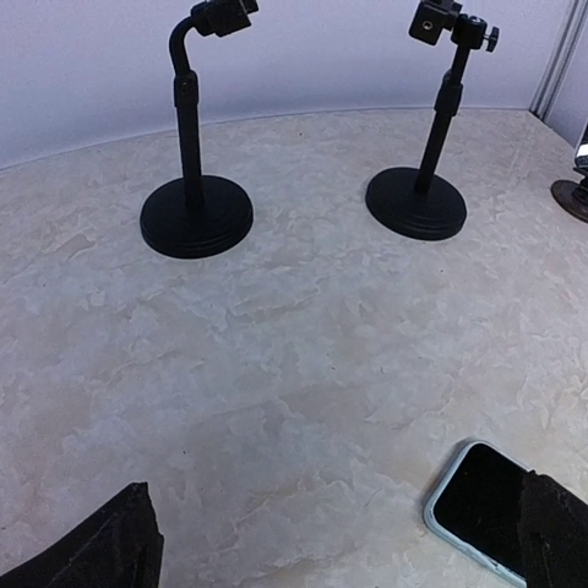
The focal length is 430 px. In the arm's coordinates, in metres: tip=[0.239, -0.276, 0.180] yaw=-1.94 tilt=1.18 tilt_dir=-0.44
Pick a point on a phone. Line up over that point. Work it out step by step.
Phone: pixel (472, 511)
Spot straight below the gripper: (292, 569)
Offset right in the picture ≈ 0.115 m
Offset up in the picture ≈ 0.032 m
Picture right, in the arm's axes = (cos(yaw), sin(yaw)) = (cos(-1.94), sin(-1.94)) = (-0.361, -0.933)
Picture up, in the arm's axes = (-sin(yaw), cos(yaw)) = (0.933, -0.361)
Move = offset right × picture right + offset up × picture up = 0.115 × (-0.361, -0.933) + 0.032 × (0.933, -0.361) = (-0.012, -0.119) m
Goal = tip + move = (0.239, -0.276) + (-0.012, -0.119) = (0.227, -0.395) m
Distance to move = √((-0.012)² + (-0.119)²) = 0.120 m
Lined up before the move (within 0.02 m)? 0.120 ≥ 0.02, so no
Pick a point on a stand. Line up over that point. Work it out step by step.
Stand: pixel (197, 214)
Spot straight below the gripper: (292, 569)
Offset right in the picture ≈ -0.102 m
Offset up in the picture ≈ 0.291 m
Picture right, in the arm's axes = (cos(yaw), sin(yaw)) = (cos(-1.94), sin(-1.94)) = (-0.361, -0.933)
Picture up, in the arm's axes = (-sin(yaw), cos(yaw)) = (0.933, -0.361)
Move = offset right × picture right + offset up × picture up = -0.102 × (-0.361, -0.933) + 0.291 × (0.933, -0.361) = (0.308, -0.010) m
Goal = tip + move = (0.239, -0.276) + (0.308, -0.010) = (0.547, -0.286) m
Distance to move = √(0.308² + (-0.010)²) = 0.308 m
Lined up before the move (within 0.02 m)? 0.308 ≥ 0.02, so no
